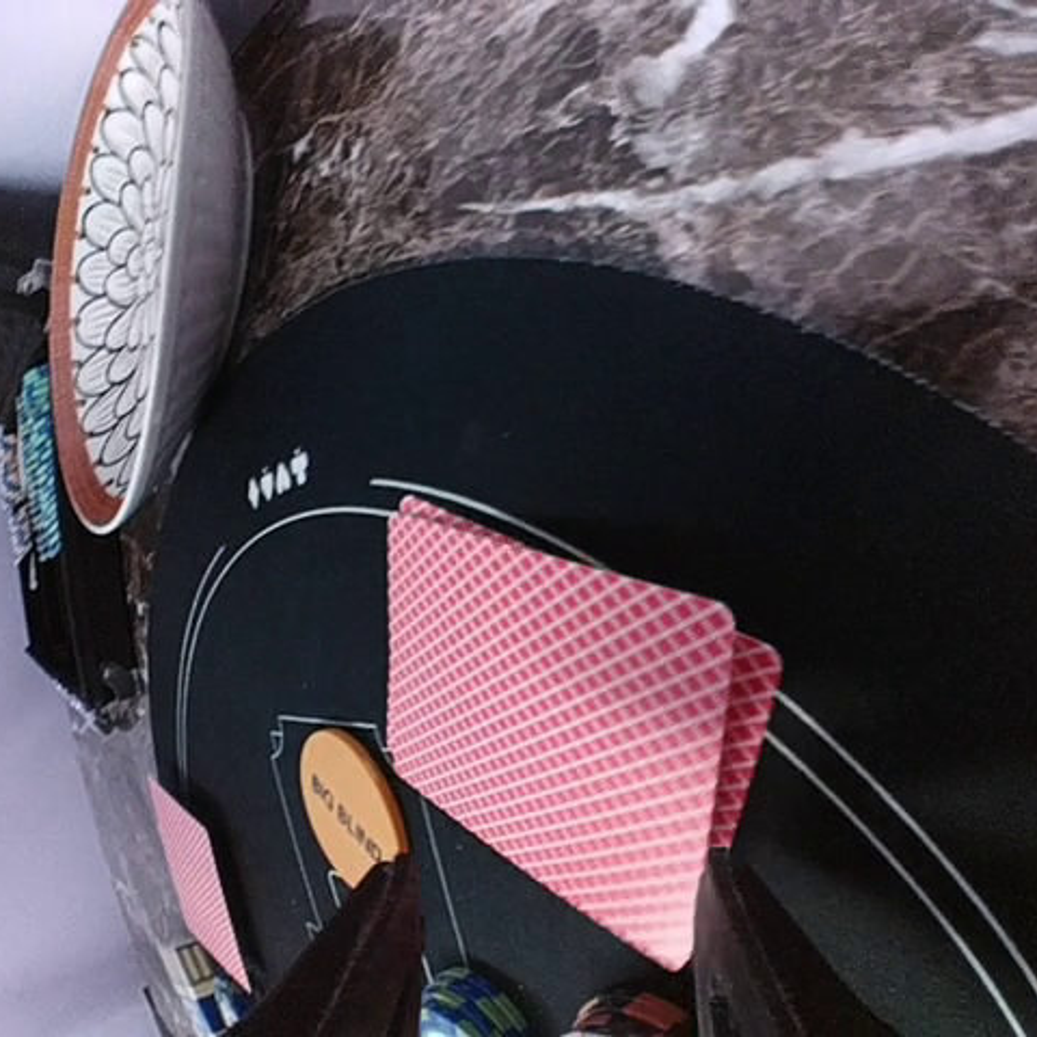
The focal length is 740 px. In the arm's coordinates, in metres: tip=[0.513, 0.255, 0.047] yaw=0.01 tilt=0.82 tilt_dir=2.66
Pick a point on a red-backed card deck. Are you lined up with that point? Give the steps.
Red-backed card deck: at (580, 707)
Going straight down, the gripper lands at: (666, 831)
Error right in the image ~ -0.018 m
Error up in the image ~ 0.017 m
Image right, in the arm's axes = (cos(yaw), sin(yaw)) = (cos(0.01), sin(0.01)) = (1.000, 0.010)
Image up, in the arm's axes = (-sin(yaw), cos(yaw)) = (-0.010, 1.000)
Move = error right * image right + error up * image up = -0.018 * (1.000, 0.010) + 0.017 * (-0.010, 1.000) = (-0.018, 0.017) m
Goal = tip + move = (0.513, 0.255) + (-0.018, 0.017) = (0.495, 0.272) m
Distance to move = sqrt((-0.018)**2 + 0.017**2) = 0.025 m
Lined up (within 0.02 m)? 0.025 >= 0.02, so no
